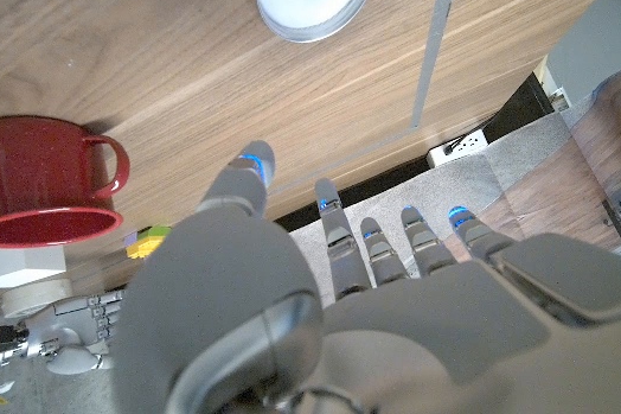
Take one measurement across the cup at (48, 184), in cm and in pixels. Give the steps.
True size ≈ 11.0 cm
Edges: (46, 244), (51, 119)
Size in pixels = √((51 − 46)² + (244 − 119)²) = 125 px
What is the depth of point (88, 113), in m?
0.228
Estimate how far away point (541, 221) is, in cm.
65.1
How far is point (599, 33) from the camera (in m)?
1.330
